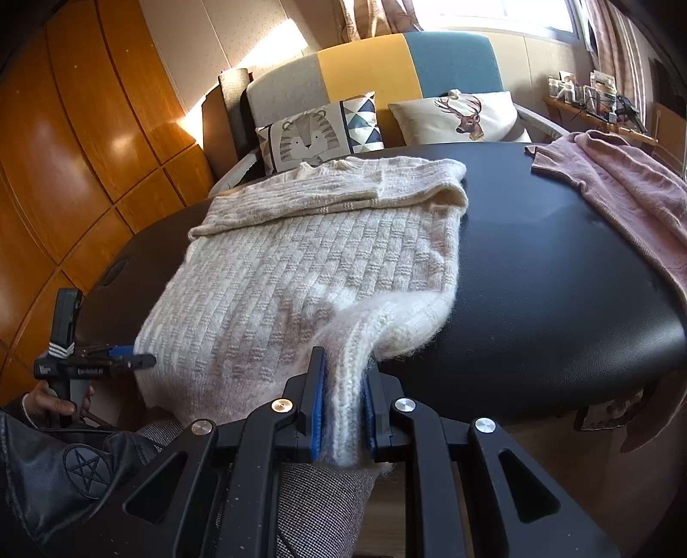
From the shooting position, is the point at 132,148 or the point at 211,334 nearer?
the point at 211,334

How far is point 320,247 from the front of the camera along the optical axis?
292 millimetres

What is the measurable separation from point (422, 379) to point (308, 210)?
27.1cm

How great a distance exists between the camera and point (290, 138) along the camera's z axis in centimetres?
92.6

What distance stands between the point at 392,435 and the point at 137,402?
0.37 m

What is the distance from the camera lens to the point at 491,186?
0.34m

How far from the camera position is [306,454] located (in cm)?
6.6

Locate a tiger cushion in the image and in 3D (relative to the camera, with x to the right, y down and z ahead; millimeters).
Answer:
[309, 137], at (-114, -572, 905)

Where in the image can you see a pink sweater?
(623, 189)

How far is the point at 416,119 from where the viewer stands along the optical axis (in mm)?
771

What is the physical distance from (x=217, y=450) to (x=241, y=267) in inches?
11.20

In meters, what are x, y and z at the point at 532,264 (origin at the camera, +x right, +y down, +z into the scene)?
(0.203, -0.022, 0.221)

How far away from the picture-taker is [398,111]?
816mm

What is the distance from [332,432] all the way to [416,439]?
34mm

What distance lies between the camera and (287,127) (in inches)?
36.07

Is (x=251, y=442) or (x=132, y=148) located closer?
(x=251, y=442)

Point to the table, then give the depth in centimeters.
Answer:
[558, 279], 19.6 centimeters

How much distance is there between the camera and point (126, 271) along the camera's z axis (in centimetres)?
57.1

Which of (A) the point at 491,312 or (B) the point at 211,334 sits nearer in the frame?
(A) the point at 491,312

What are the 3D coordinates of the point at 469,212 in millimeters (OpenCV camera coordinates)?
(171, -95, 306)

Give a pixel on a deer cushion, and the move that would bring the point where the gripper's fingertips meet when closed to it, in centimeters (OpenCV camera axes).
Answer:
(464,116), offset (44.0, -63.0, 57.8)
